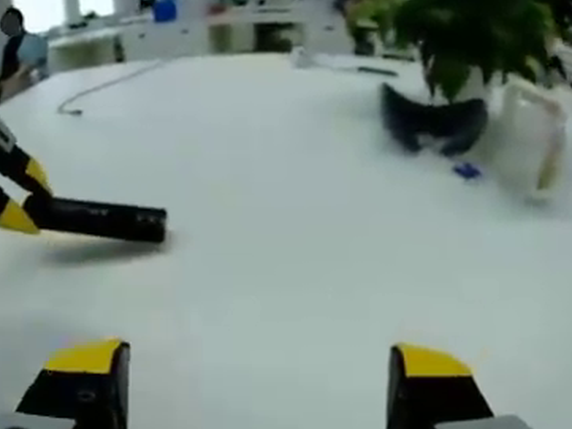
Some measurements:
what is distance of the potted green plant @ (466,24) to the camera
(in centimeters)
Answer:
37.3cm
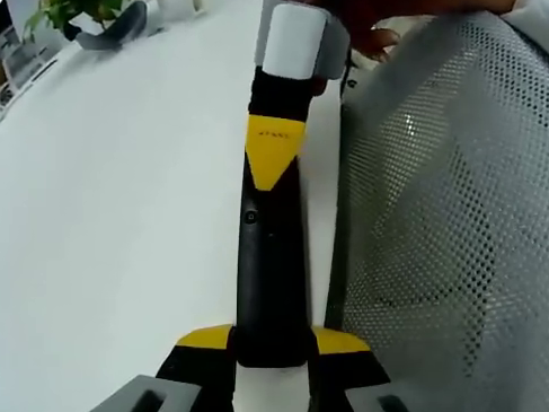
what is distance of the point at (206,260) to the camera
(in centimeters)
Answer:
14.5cm
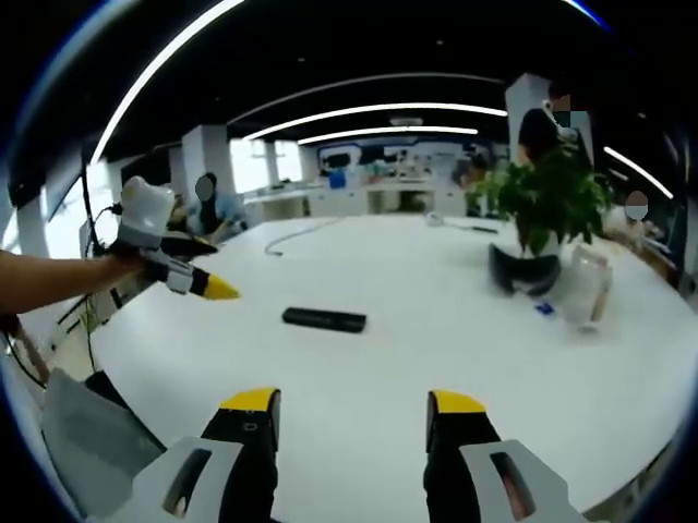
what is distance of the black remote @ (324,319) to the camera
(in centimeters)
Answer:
37.2cm
